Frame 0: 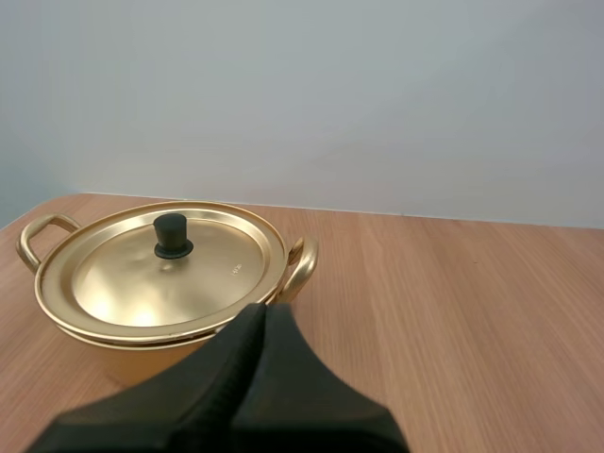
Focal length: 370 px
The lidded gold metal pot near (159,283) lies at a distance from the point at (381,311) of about 20.0 cm.
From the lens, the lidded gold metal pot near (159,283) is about 22.1 cm away.
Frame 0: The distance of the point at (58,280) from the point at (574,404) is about 35.9 cm.
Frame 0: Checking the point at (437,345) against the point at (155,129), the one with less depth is the point at (437,345).
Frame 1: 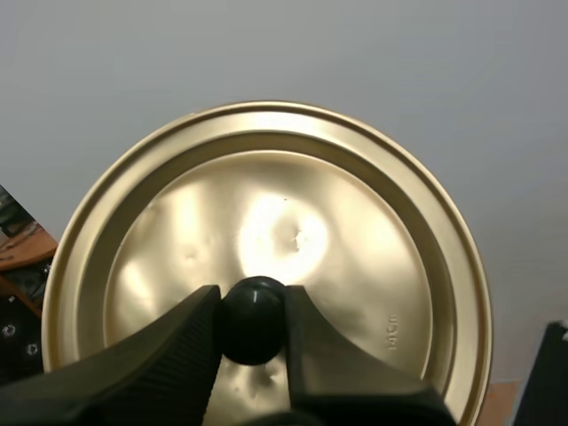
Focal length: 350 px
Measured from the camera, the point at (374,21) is 30.1 cm away.
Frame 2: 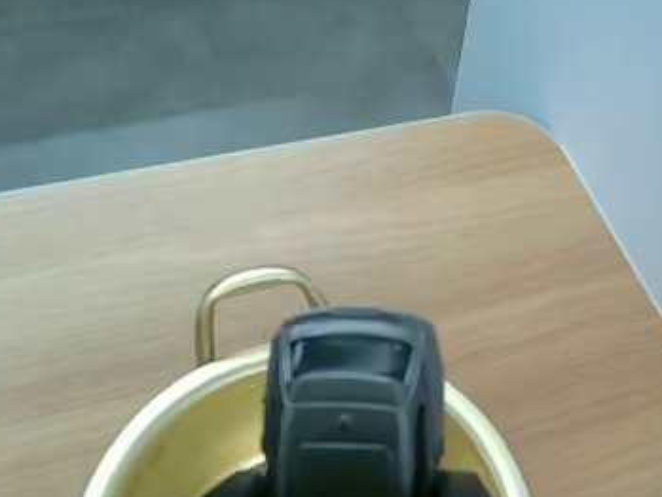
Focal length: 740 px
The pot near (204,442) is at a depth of 28.3 cm.
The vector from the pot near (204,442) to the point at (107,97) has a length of 122.1 cm.
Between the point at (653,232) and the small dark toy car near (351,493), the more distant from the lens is the point at (653,232).
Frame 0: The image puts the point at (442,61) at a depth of 40.2 cm.
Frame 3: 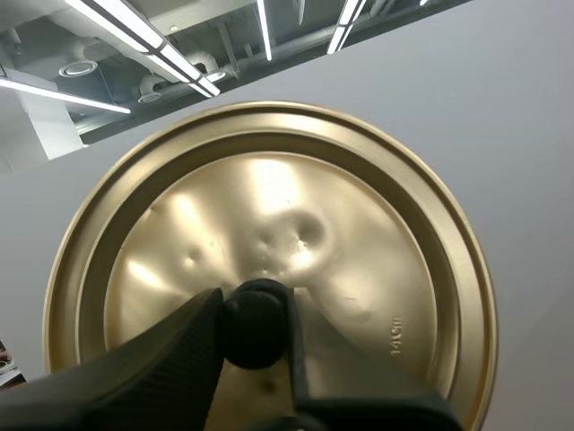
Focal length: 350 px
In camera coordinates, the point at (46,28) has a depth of 282.0 cm.
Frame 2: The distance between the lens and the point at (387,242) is 41.2 cm.
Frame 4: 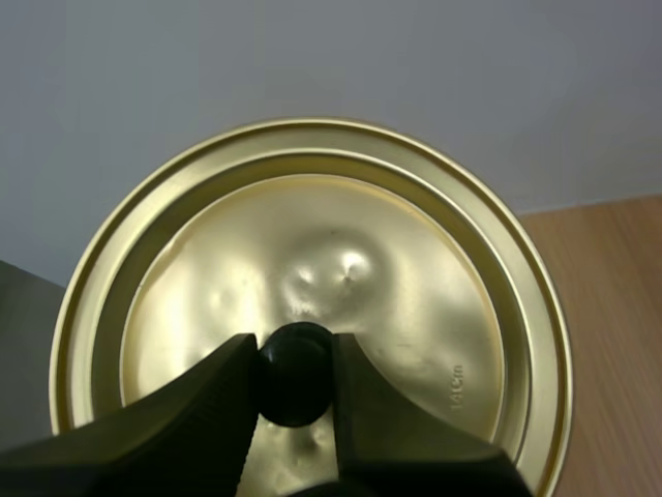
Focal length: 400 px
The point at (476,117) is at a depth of 28.1 cm.
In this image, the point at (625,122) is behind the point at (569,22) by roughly 7.5 cm.
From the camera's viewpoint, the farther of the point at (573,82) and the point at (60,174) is the point at (60,174).
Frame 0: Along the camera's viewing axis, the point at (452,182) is 47.9 cm out.
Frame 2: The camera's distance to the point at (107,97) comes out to 140.4 cm.
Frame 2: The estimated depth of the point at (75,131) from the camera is 135.2 cm.
